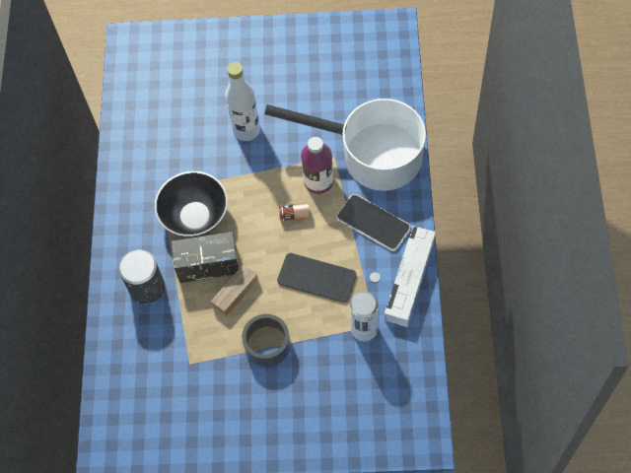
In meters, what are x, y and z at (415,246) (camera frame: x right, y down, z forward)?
(0.201, 0.021, 2.225)

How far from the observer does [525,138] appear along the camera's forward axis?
2.197 m

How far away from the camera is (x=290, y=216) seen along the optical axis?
228.1 centimetres

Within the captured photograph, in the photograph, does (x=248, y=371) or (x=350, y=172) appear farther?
(x=350, y=172)

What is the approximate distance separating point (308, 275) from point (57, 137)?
0.730 meters

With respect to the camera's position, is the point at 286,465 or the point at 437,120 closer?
the point at 286,465

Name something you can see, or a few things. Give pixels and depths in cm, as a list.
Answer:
- phone (316, 277): 223.7 cm
- can (142, 276): 214.4 cm

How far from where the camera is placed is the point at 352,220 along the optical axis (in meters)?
2.290

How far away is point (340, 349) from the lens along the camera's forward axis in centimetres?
217.7

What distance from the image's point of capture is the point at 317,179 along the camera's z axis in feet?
7.462

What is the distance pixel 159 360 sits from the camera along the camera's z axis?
2.184m

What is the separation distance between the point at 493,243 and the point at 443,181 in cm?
36.4

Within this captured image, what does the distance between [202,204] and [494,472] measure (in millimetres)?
1003

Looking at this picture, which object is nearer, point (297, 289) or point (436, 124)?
point (297, 289)

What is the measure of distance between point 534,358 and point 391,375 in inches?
11.52

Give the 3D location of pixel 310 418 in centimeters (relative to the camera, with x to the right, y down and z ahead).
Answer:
(-1.0, 34.8, 211.8)

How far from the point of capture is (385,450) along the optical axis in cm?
208.4

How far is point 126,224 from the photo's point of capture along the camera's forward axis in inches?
91.36
